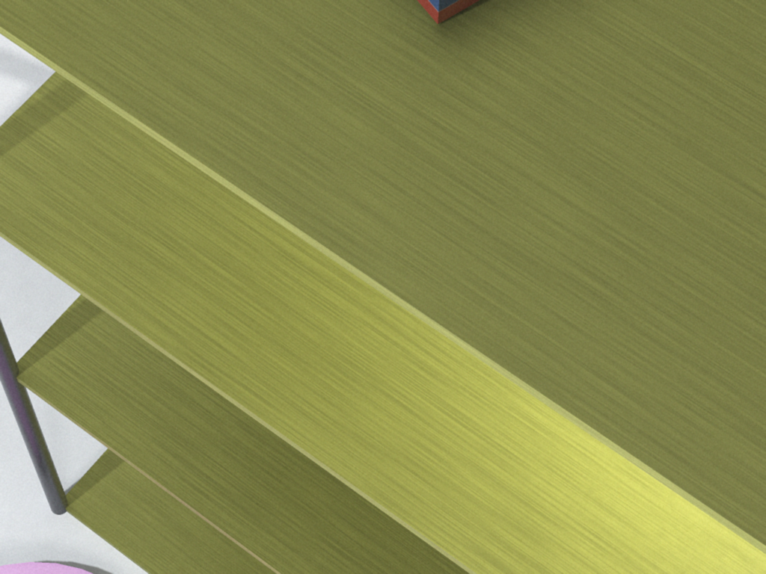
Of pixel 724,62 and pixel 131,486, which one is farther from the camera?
For pixel 131,486 versus pixel 724,62, the deeper object is pixel 131,486.
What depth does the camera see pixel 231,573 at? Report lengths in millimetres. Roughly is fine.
By my estimate, pixel 231,573 is 1228 millimeters from the camera.
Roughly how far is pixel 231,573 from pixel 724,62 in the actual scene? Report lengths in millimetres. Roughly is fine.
Measured point to point, pixel 231,573 and pixel 724,62 are 633 millimeters apart.
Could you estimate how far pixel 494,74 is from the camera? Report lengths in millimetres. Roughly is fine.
The camera sees pixel 494,74 at a depth of 690 millimeters.
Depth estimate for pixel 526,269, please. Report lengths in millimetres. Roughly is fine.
The estimated depth of pixel 526,269 from the camera is 654 millimeters.
